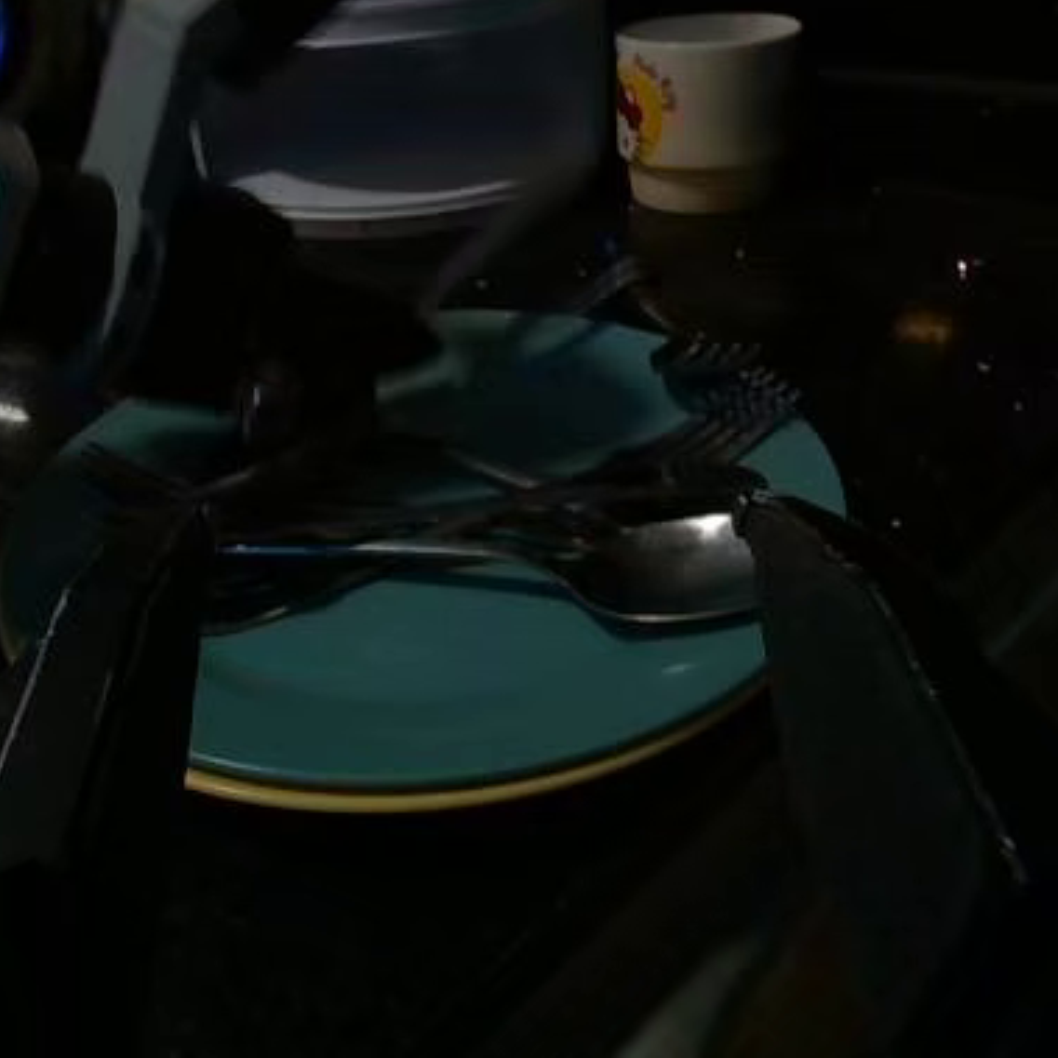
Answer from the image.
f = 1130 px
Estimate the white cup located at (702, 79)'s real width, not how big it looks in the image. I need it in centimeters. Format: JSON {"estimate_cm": 7.8}
